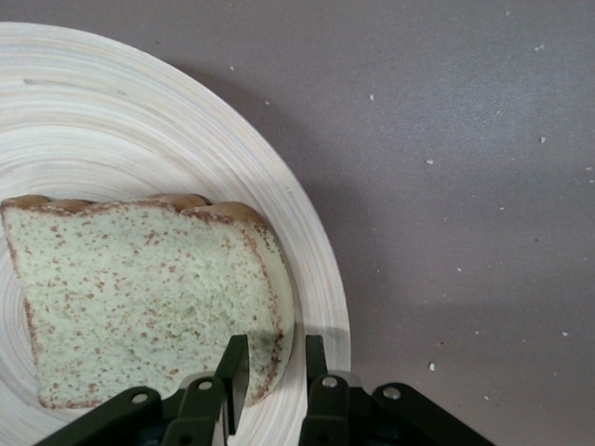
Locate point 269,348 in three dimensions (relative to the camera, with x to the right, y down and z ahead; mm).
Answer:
(-14, 57, 163)

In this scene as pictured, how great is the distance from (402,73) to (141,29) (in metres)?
0.139

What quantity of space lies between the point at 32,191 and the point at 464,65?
0.234 meters

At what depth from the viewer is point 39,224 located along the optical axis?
172 mm

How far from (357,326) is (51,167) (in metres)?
0.185

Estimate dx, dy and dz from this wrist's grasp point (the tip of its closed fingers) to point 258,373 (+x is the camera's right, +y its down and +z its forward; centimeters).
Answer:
(-0.8, 1.0, 0.3)

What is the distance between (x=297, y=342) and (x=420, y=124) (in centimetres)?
12.6

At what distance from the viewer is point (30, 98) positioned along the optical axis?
6.63 inches

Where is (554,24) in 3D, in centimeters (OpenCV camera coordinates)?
(12.3, -9.7, 17.3)

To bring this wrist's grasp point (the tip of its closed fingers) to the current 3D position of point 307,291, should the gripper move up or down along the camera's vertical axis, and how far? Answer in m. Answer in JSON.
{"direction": "up", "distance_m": 0.029}

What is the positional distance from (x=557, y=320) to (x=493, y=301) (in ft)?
0.120

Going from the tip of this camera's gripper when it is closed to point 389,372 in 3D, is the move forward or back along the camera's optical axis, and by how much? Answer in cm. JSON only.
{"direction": "forward", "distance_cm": 4.5}

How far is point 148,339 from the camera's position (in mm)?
175

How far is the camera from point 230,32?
0.609ft

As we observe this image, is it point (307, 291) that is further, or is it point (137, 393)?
point (307, 291)

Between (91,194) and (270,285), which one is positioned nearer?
(270,285)

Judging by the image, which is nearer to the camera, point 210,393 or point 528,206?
point 210,393

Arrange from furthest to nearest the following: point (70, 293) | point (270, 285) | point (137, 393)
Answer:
point (70, 293) → point (270, 285) → point (137, 393)

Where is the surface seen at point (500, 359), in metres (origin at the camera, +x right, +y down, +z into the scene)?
(0.114, 0.076, 0.202)

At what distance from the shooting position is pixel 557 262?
7.52 inches

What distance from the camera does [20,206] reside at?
173mm

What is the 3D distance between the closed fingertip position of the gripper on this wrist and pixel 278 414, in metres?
0.043

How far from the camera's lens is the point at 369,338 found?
0.678ft

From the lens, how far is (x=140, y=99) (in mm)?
160

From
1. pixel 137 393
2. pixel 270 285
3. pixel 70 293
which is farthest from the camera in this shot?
pixel 70 293

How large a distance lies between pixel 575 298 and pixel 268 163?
0.181m

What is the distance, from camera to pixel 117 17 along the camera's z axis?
0.191 metres
